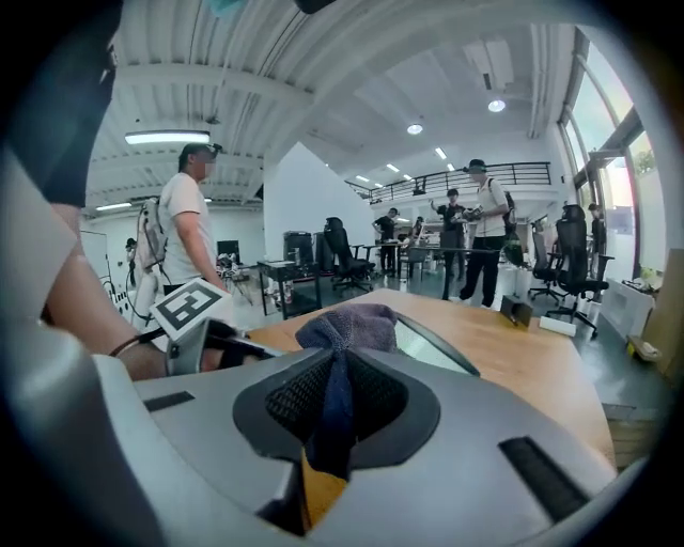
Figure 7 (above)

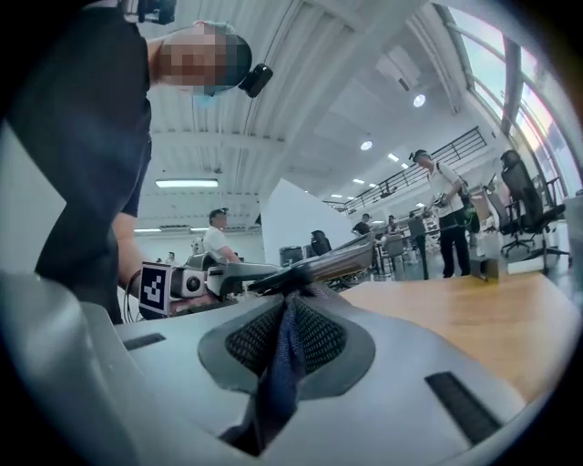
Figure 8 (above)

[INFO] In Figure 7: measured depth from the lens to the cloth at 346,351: 0.10m.
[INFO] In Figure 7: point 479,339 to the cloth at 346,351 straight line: 0.59m.
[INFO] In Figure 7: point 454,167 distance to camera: 4.54m.
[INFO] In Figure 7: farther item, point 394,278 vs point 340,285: Point 394,278.
